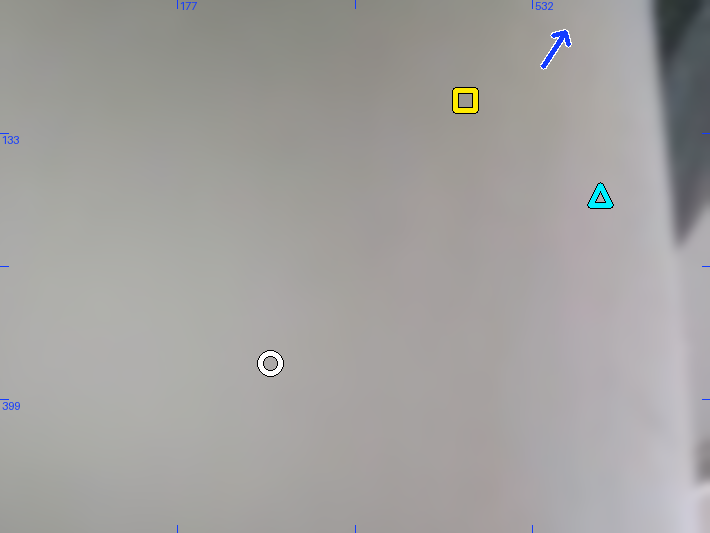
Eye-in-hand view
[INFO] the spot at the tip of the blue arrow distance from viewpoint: 6.6cm.
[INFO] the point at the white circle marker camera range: 5.4cm.
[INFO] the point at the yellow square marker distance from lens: 6.2cm.
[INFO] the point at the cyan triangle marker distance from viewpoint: 6.3cm.
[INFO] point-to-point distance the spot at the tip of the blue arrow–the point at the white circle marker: 3.3cm.
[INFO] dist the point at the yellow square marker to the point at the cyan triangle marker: 1.2cm.
